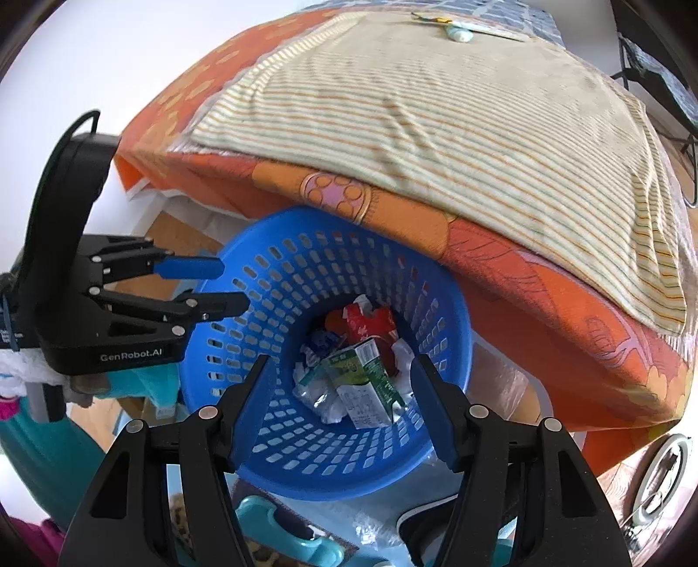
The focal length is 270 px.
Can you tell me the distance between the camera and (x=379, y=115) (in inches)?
7.21

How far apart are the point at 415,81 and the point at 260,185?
6.93 inches

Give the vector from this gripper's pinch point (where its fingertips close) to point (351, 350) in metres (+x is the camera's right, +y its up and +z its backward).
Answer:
(0.008, -0.031, -0.168)

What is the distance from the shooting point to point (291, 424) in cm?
30.4

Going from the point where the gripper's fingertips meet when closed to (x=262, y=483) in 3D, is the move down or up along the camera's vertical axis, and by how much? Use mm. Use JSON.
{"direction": "down", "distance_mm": 111}

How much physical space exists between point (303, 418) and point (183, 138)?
0.417 metres

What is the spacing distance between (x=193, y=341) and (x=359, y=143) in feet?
0.746

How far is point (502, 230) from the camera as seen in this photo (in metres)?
0.136

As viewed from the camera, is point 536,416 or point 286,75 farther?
point 536,416

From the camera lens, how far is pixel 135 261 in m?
0.147

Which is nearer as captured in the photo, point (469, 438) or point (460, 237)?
point (469, 438)

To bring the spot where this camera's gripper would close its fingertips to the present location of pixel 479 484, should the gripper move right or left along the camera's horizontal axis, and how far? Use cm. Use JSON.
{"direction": "right", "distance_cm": 3.1}

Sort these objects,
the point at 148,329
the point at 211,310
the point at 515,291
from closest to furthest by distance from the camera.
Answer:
the point at 148,329 < the point at 515,291 < the point at 211,310

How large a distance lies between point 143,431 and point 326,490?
145 mm

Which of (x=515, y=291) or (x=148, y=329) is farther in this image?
(x=515, y=291)

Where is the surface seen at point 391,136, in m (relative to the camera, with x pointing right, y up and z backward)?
(0.035, 0.113, -0.173)

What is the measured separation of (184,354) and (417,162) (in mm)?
182

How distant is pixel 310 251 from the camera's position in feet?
0.958

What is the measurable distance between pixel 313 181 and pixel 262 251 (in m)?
0.115

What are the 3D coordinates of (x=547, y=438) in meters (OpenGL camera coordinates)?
(0.062, -0.045, -0.055)

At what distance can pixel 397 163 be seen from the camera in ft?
0.534

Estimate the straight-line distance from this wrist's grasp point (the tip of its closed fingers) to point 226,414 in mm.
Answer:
68

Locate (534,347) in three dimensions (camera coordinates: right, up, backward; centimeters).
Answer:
(16.8, -5.1, -18.9)

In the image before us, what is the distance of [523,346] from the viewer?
0.204 metres

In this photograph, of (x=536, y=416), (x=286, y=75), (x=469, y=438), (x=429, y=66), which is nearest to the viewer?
(x=469, y=438)

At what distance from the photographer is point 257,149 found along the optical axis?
7.92 inches

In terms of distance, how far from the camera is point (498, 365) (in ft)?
1.185
